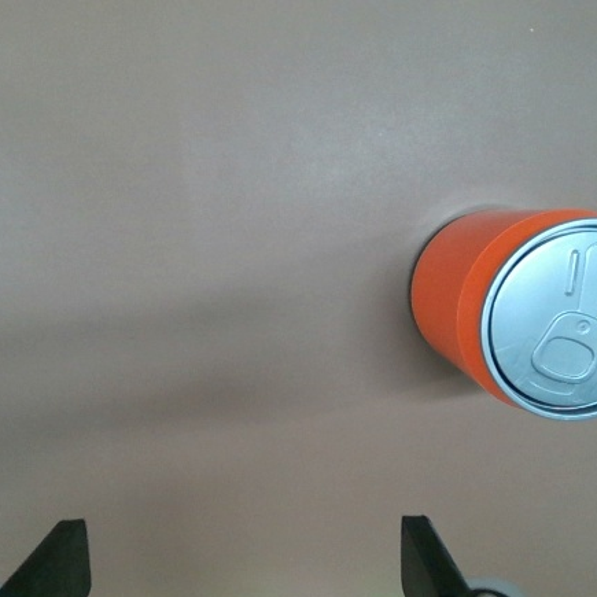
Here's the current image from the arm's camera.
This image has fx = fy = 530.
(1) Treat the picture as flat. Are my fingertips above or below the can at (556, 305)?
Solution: In the picture, the fingertips are below the can at (556, 305).
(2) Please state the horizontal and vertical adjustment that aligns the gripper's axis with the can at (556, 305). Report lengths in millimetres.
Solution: It's 233 mm right and 50 mm up.
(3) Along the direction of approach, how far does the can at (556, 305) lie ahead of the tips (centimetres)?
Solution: I'd say 26.2 cm.
